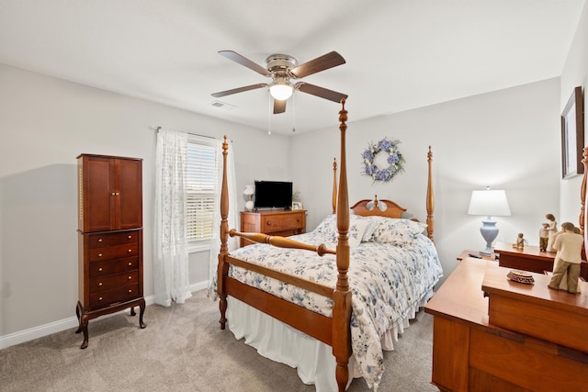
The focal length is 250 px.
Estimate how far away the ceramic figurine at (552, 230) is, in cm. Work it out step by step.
Edge pixels: (551, 213), (552, 251)
Real size ≈ 25.2 cm
Size in the image = sqrt((552 - 551)^2 + (251 - 213)^2) = 38 px
Distance = focal length * real size / size in the image = 250 * 25.2 / 38 = 165.8 cm
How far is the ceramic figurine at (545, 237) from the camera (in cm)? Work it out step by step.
Edge pixels: (544, 222), (543, 251)
Real size ≈ 20.4 cm
Size in the image = sqrt((544 - 543)^2 + (251 - 222)^2) = 29 px
Distance = focal length * real size / size in the image = 250 * 20.4 / 29 = 175.9 cm
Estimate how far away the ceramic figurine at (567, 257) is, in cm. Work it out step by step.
Edge pixels: (572, 223), (564, 290)
Real size ≈ 26.5 cm
Size in the image = sqrt((572 - 564)^2 + (290 - 223)^2) = 67 px
Distance = focal length * real size / size in the image = 250 * 26.5 / 67 = 98.9 cm
